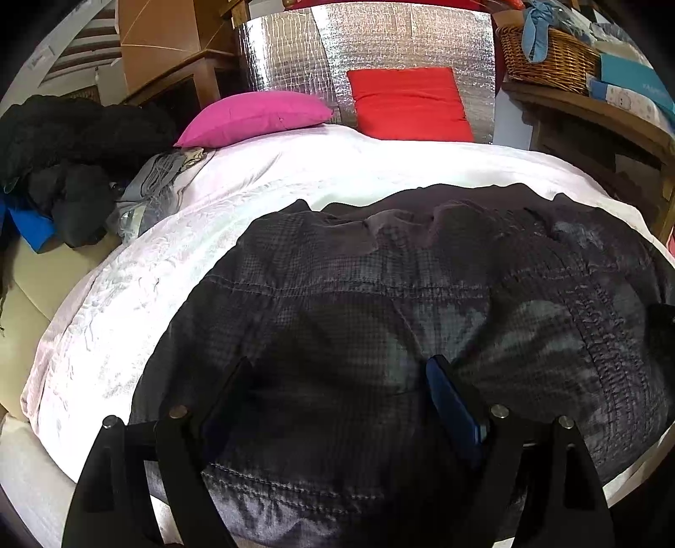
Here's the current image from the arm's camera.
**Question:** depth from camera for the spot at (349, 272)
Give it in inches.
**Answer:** ~6.4 inches

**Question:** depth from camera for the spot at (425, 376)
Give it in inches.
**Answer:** ~4.6 inches

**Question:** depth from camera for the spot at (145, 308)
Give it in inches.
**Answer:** ~9.9 inches

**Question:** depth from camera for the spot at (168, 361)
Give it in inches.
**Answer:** ~5.2 inches

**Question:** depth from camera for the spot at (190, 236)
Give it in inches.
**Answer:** ~14.2 inches

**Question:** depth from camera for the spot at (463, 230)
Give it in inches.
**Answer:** ~6.5 inches

